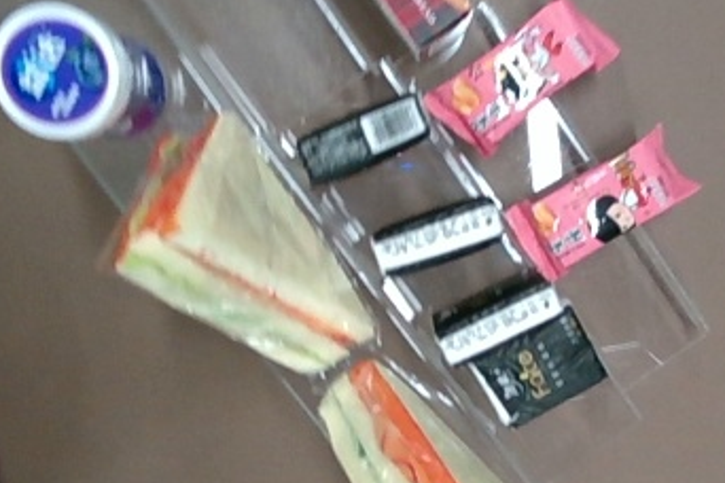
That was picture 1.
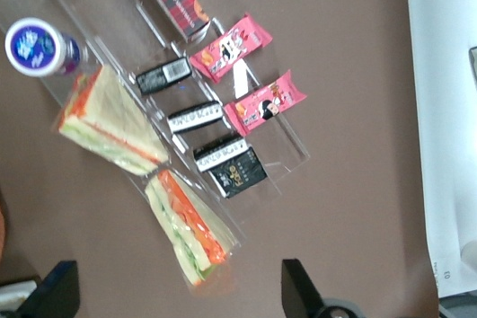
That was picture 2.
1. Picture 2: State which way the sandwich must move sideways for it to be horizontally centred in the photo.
right
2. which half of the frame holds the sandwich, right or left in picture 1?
left
